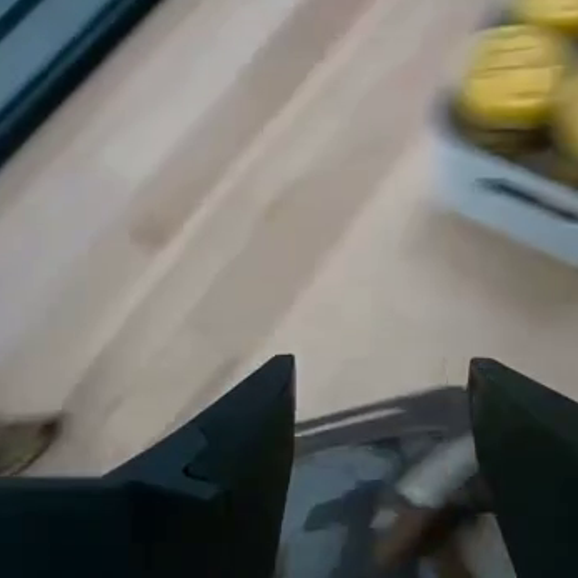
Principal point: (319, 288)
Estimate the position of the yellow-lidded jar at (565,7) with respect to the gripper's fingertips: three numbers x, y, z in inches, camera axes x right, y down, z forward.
(4.1, -5.9, 5.5)

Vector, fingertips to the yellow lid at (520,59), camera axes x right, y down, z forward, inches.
(3.2, -4.8, 5.2)

